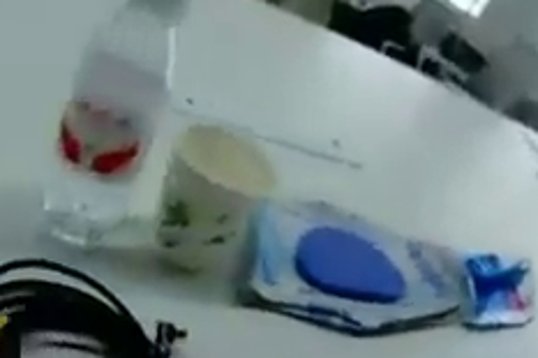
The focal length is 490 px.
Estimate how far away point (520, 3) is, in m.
2.885
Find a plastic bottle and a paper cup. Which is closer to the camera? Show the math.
Plastic bottle: pixel (123, 79), depth ~ 23.4 cm
Paper cup: pixel (220, 176), depth ~ 28.5 cm
Comparison: 23.4 < 28.5
Closer to the camera: plastic bottle
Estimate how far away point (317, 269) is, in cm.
36.2
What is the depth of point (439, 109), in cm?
107.2
